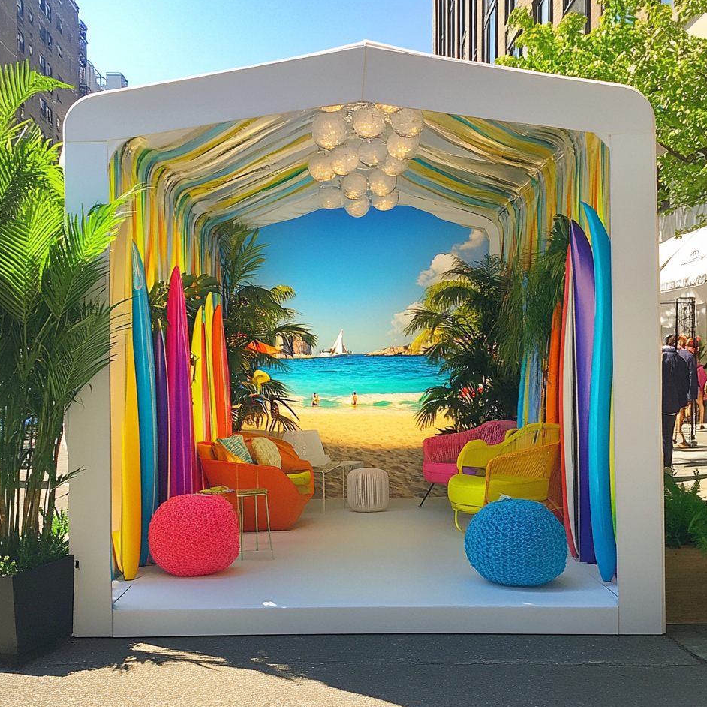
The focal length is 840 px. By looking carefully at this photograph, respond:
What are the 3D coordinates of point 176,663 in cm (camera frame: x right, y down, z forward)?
(-85, 150, 407)

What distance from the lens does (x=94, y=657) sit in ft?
13.7

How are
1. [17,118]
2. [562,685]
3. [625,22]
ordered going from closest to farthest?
[562,685], [625,22], [17,118]

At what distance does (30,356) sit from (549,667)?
296cm

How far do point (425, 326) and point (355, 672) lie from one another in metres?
6.00

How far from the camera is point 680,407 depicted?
9.89 meters

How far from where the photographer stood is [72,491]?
453 cm

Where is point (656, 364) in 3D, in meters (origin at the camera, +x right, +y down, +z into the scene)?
(1.63, 0.06, 4.53)

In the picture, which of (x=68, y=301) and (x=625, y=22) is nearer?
(x=68, y=301)

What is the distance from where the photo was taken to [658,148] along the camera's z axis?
6286 mm

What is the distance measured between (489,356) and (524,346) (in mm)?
1134

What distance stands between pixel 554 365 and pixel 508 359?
1099mm

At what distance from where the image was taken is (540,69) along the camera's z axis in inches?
421

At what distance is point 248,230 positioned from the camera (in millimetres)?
9393

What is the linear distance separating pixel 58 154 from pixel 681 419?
1046 cm

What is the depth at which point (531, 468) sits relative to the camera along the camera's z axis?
20.7 feet

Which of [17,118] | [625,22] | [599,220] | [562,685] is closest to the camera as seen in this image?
[562,685]

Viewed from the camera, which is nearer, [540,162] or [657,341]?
[657,341]

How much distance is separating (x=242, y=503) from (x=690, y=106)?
19.9ft

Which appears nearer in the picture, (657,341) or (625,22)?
(657,341)

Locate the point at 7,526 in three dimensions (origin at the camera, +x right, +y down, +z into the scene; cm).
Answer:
(-180, 90, 439)

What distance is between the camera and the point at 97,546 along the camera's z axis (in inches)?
179

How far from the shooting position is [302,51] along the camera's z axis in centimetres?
464
